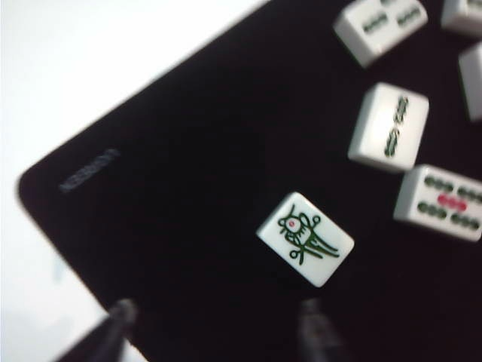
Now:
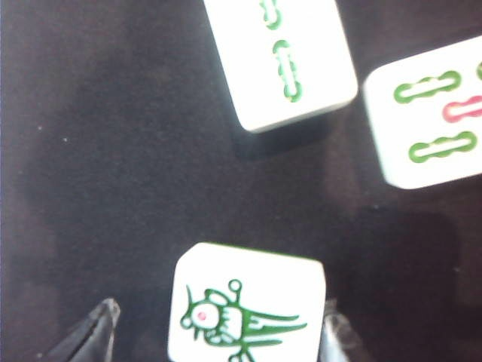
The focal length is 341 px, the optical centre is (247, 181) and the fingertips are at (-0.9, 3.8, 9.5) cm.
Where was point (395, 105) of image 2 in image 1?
[423, 183]
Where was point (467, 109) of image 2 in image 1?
[448, 202]
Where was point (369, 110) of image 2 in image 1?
[406, 182]
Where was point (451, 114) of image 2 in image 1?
[441, 200]
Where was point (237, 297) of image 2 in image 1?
[313, 225]
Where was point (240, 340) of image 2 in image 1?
[303, 246]
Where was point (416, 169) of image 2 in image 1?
[418, 213]
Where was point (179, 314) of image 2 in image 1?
[281, 216]
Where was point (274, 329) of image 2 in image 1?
[322, 250]
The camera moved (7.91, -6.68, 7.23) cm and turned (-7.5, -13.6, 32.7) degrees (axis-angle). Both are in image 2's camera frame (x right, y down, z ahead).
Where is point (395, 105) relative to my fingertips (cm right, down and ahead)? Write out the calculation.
Match in image 1: (423, 183)
Lens distortion: small
Without the rotation = (423, 183) rotated by (7.5, 13.6, -32.7) degrees = (497, -4)
Shift in y = -4 - 105 = -109 px
Pixels from centre = -4 - 181 = -185 px
Depth = (focal length * move down - pixels from centre * move ahead) / shift = (341 * (-6.68) - (-185) * 7.23) / (-109) = (-2277.88 - (-1337.55)) / (-109) = -940.33 / (-109) = 8.6 cm
Right of the camera = (x - centre x) * depth / focal length = (395 - 247) * 8.6 / 341 = 3.7 cm
Down from the camera = (y - centre y) * depth / focal length = (105 - 181) * 8.6 / 341 = -1.9 cm
From the fingertips = (right, down, depth) - fingertips = (3.7, -1.9, 8.6) - (-0.9, 3.8, 9.5) = (4.6, -5.7, -0.9) cm
Between the fingers? no
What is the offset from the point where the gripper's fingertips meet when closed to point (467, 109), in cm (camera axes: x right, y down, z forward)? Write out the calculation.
Match in image 1: (448, 202)
Lens distortion: small
Without the rotation = (448, 202) rotated by (7.5, 13.6, -32.7) degrees = (540, -4)
Shift in y = -4 - 109 = -113 px
Pixels from centre = -4 - 181 = -185 px
Depth = (focal length * move down - pixels from centre * move ahead) / shift = (341 * (-6.68) - (-185) * 7.23) / (-113) = (-2277.88 - (-1337.55)) / (-113) = -940.33 / (-113) = 8.3 cm
Right of the camera = (x - centre x) * depth / focal length = (467 - 247) * 8.3 / 341 = 5.4 cm
Down from the camera = (y - centre y) * depth / focal length = (109 - 181) * 8.3 / 341 = -1.8 cm
From the fingertips = (right, down, depth) - fingertips = (5.4, -1.8, 8.3) - (-0.9, 3.8, 9.5) = (6.3, -5.6, -1.2) cm
Between the fingers? no
